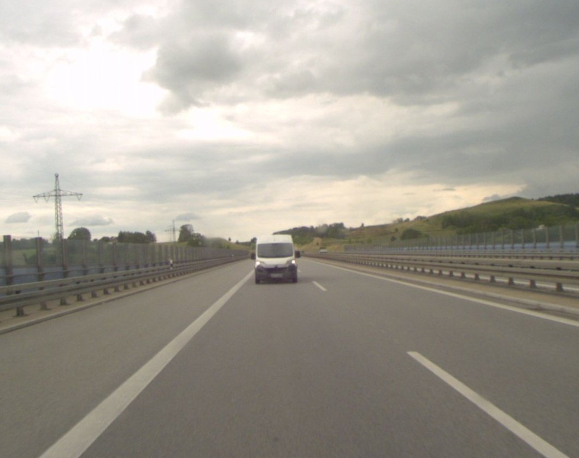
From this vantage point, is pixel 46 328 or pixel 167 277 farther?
pixel 167 277

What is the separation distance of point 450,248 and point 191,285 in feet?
141

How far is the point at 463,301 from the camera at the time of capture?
1414cm

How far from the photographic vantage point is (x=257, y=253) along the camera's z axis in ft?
80.3

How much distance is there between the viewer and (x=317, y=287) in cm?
2123

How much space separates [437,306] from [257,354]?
689 cm

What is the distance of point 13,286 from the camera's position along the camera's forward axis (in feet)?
47.0

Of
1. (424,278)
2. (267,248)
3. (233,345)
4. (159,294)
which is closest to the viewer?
(233,345)

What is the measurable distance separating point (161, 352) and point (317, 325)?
12.0ft

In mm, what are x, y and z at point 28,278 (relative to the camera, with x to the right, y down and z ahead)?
(-8087, 1530, 14967)

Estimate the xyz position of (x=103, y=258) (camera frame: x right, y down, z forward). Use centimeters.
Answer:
(-846, 136, 2212)

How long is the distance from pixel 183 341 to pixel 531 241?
4176 centimetres

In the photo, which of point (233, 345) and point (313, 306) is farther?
point (313, 306)

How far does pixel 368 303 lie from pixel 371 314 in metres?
2.46

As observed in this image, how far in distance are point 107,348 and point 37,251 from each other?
9.03 meters

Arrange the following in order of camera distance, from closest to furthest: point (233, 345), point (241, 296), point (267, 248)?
point (233, 345), point (241, 296), point (267, 248)

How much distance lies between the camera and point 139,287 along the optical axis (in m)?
24.0

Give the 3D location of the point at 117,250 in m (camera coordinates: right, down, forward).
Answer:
(-8.54, 1.08, 24.13)

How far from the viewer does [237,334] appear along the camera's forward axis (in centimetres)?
994

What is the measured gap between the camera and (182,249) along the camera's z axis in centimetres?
4199

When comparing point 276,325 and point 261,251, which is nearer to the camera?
point 276,325

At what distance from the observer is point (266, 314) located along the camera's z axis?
1297 centimetres

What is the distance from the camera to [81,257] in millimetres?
20109
